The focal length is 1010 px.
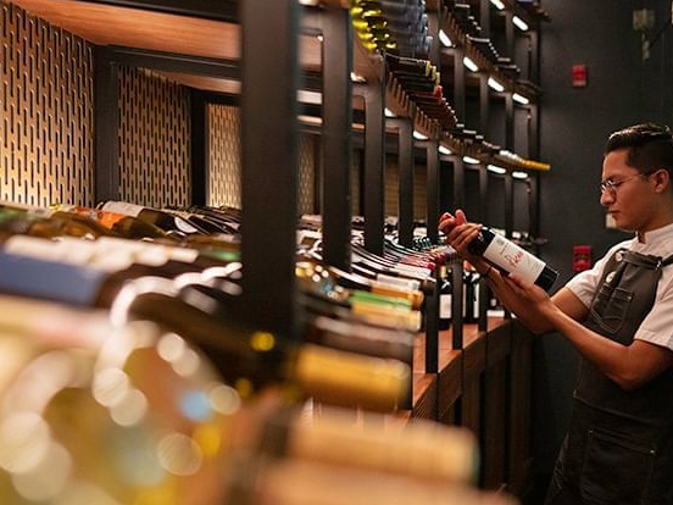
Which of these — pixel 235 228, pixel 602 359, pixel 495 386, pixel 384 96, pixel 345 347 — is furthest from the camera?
pixel 495 386

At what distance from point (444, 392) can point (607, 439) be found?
555 millimetres

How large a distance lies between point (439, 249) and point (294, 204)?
2.18 m

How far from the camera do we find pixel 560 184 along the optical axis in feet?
22.8

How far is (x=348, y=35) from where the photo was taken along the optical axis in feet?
4.86

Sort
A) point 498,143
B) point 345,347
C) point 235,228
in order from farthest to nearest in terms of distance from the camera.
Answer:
point 498,143
point 235,228
point 345,347

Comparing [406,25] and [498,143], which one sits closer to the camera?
[406,25]

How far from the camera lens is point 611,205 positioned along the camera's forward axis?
3.05m

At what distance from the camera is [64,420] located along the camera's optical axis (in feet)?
1.05

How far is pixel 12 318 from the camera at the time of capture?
358mm

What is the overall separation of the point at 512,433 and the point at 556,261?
1.62 meters

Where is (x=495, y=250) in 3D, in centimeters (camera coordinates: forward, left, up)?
(261, -40, 0)

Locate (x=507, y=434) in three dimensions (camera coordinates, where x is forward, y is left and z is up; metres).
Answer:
(5.65, -0.94, -1.01)

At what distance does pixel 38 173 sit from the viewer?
1898 millimetres

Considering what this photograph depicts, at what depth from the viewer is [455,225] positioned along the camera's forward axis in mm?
2633

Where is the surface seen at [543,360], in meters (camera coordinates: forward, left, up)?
(6.80, -1.36, -0.72)

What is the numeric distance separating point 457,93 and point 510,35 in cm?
178

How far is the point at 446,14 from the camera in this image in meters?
4.21

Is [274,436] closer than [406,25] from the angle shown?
Yes

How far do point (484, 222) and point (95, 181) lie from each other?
3651 millimetres

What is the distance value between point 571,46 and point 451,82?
1.59 meters

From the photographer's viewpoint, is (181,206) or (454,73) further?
(454,73)

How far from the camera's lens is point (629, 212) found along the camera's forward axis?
9.76ft
